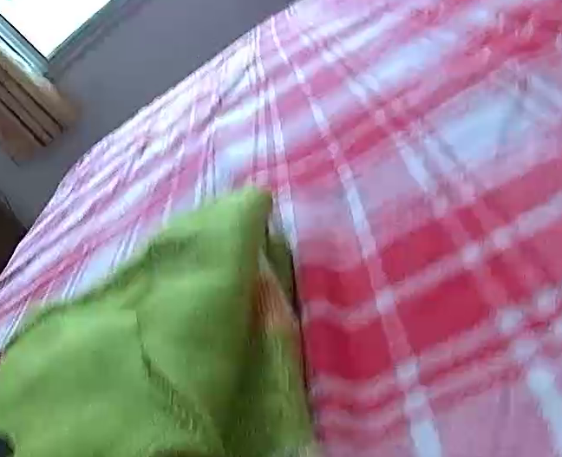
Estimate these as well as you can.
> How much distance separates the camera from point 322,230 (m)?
Estimated at 0.267 meters.
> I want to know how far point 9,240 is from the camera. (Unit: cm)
219.5 centimeters, roughly.
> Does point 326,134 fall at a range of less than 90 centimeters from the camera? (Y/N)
Y
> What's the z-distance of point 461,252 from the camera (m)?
About 0.200 meters from the camera.
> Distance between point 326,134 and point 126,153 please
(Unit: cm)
That's roughly 63.3 centimeters.
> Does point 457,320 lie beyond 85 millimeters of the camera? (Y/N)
Y
